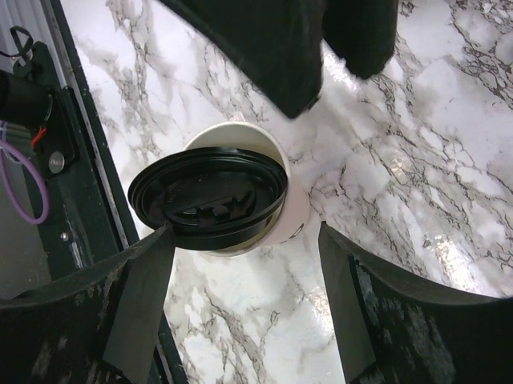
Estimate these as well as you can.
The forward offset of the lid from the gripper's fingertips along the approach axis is 4 cm.
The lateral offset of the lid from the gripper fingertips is 2 cm left.
